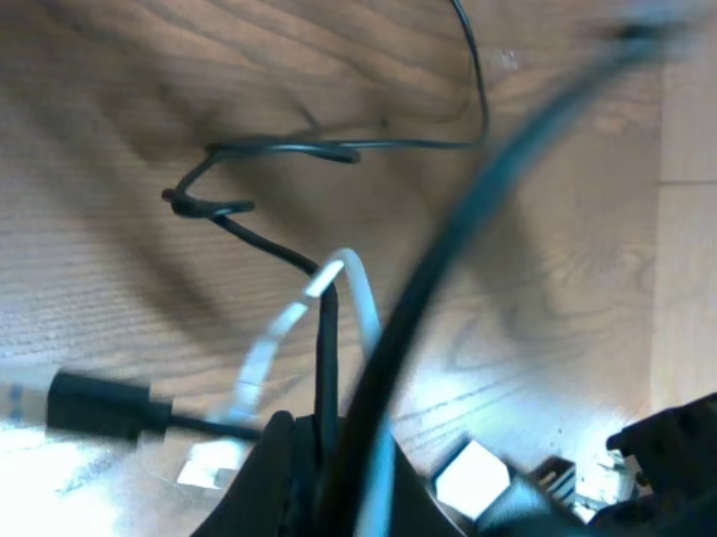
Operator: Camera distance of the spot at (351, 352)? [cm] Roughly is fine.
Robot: Approx. 33 cm
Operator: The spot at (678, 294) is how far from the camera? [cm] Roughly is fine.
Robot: Approx. 81 cm
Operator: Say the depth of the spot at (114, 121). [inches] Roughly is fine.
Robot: Approx. 8 in
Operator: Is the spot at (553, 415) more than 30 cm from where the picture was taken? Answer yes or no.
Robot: Yes
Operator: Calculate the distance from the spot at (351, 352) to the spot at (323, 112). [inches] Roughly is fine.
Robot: Approx. 6 in
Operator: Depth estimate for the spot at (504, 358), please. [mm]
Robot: Approx. 482 mm
